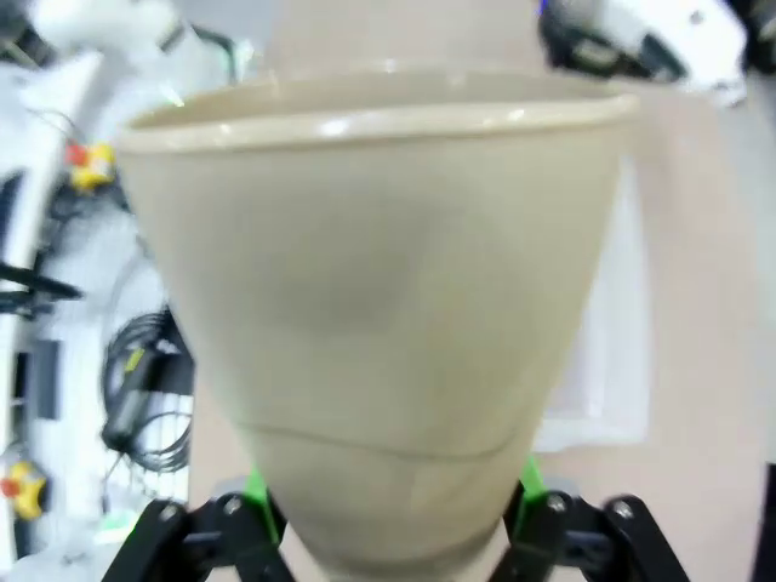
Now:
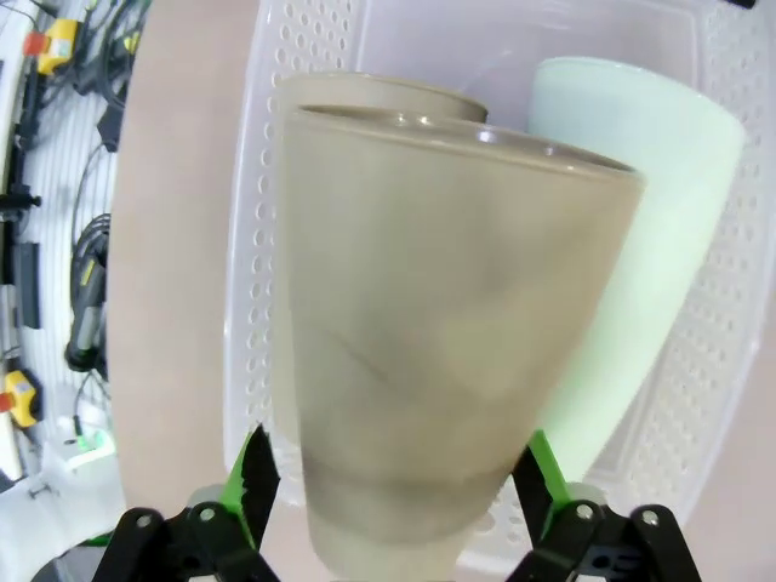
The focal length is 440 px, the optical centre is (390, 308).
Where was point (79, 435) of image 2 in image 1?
[104, 516]
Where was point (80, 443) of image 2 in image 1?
[104, 523]
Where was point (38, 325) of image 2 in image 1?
[54, 417]
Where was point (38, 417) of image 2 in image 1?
[44, 509]
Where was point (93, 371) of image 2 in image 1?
[121, 457]
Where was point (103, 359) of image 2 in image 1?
[133, 444]
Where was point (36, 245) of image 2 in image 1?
[56, 343]
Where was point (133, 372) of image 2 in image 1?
[220, 412]
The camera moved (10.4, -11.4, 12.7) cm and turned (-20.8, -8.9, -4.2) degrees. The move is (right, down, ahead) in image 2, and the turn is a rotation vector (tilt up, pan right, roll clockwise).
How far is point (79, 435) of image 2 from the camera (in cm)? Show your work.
Same point in image 1: (104, 516)
Lens distortion: too large to triangulate
Depth by eye ~ 50.6 cm
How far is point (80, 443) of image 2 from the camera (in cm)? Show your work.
Same point in image 1: (104, 523)
Lens distortion: too large to triangulate
Depth by eye ~ 49.8 cm
